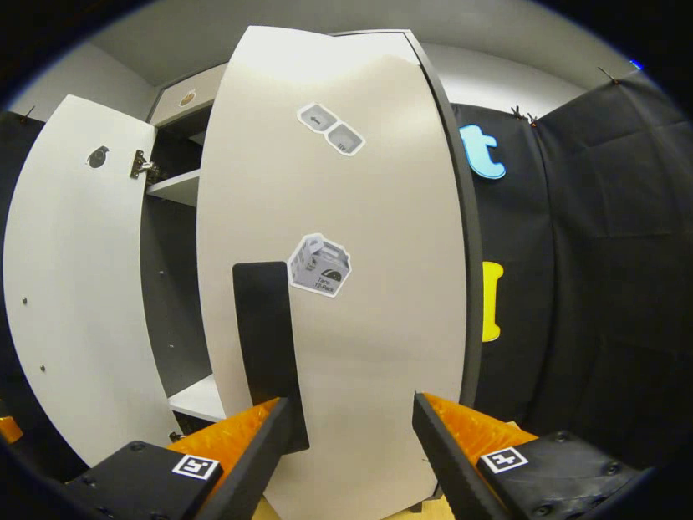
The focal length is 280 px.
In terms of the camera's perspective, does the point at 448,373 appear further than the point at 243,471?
Yes

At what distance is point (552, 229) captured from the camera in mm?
858

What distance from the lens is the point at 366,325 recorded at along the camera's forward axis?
0.895ft

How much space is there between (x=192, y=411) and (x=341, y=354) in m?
0.331

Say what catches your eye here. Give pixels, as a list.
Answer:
- black bar handle (267,349)

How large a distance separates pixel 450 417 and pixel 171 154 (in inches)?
24.91

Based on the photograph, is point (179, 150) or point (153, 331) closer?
point (153, 331)

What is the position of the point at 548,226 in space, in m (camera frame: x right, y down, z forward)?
(0.824, -0.173, 0.861)

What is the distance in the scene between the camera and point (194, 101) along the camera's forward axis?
357 millimetres

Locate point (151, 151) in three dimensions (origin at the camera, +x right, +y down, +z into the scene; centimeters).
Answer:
(-36.0, -24.1, 36.3)

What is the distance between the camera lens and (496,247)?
0.874m

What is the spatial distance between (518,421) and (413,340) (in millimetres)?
1145

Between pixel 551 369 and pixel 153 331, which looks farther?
pixel 551 369

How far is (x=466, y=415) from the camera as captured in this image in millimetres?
98

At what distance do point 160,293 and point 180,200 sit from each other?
22.2cm

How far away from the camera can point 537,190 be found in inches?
34.42

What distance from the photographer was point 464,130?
0.913 m

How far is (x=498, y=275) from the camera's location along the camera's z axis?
866 mm
